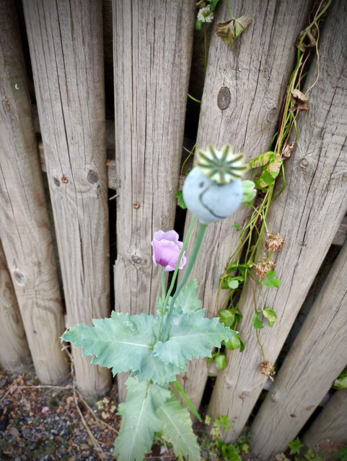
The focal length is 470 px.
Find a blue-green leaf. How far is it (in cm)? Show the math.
Pixel: (124, 346)
Edge pixels: (73, 326), (183, 369)
Size in pixels = √((183 - 73)² + (369 - 326)²) = 118 px
True size ≈ 14.5 cm
Distance = focal length · true size / size in pixels = 470 · 14.5 / 118 = 57.8 cm
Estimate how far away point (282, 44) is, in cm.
48.3
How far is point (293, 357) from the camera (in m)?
0.743
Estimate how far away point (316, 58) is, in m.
0.489
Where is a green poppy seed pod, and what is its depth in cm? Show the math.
Pixel: (211, 197)
Edge pixels: (182, 189), (239, 204)
Size in pixels = √((239 - 182)² + (204 - 189)²) = 59 px
True size ≈ 4.2 cm
Distance = focal length · true size / size in pixels = 470 · 4.2 / 59 = 33.5 cm
